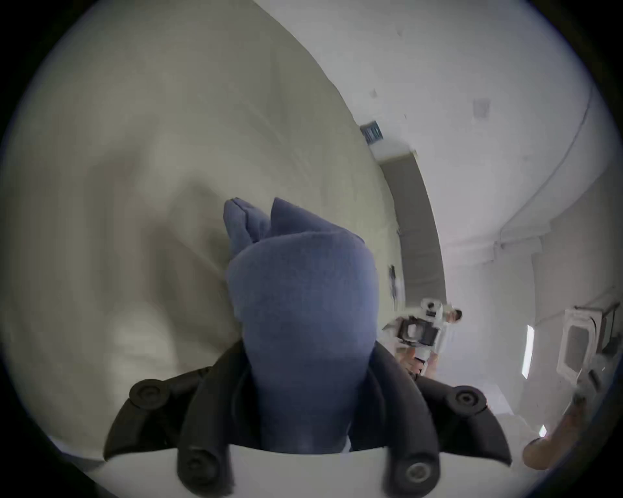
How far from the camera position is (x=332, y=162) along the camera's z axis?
14.72 inches

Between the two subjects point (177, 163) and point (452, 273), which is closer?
point (177, 163)

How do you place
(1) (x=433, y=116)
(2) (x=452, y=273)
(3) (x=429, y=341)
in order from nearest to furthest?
(3) (x=429, y=341) → (1) (x=433, y=116) → (2) (x=452, y=273)

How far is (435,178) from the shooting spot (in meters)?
1.567

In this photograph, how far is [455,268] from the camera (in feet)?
11.735

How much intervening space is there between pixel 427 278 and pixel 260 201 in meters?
1.163

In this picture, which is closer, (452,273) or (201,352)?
(201,352)

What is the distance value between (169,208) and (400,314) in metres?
1.131

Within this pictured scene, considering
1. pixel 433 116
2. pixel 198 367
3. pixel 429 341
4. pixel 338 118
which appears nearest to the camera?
pixel 198 367

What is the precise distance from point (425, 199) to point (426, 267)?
1.568 ft

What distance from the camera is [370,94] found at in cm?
79.8

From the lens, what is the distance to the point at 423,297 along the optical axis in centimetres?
99.3

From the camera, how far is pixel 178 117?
0.097 m

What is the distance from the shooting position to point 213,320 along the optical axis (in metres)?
0.116

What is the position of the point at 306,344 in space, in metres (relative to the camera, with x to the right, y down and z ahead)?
(-0.002, 0.038, 0.068)

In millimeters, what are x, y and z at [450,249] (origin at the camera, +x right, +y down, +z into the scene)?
(3321, -15, 3616)

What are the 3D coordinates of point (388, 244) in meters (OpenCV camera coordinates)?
(0.375, -0.025, 0.850)

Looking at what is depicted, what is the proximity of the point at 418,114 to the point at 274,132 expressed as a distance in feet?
4.221

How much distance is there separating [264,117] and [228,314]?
22.9cm

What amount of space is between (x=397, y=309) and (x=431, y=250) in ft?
1.500

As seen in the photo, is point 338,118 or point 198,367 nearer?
point 198,367

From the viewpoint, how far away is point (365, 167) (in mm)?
740

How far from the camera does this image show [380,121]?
100.2cm
